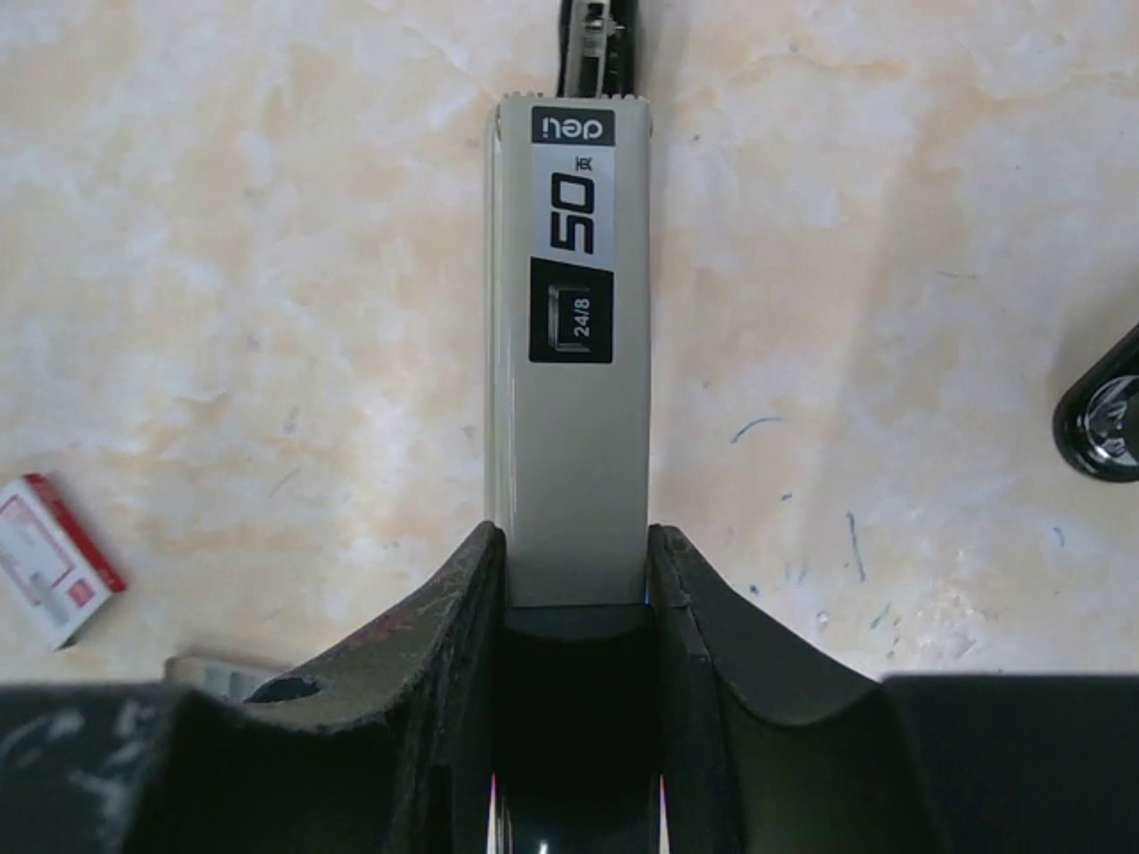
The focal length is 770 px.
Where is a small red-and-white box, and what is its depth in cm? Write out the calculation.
Position in the image: (32, 541)
Edge pixels: (7, 586), (83, 530)
Size in the image = sqrt((83 - 7)^2 + (586 - 530)^2) = 94 px
Real size: about 4.2 cm
Distance from the camera = focal length * real size / size in the image = 770 * 4.2 / 94 = 34.4 cm
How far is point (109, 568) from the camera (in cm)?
33.3
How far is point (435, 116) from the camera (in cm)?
30.4
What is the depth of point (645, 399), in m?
0.123
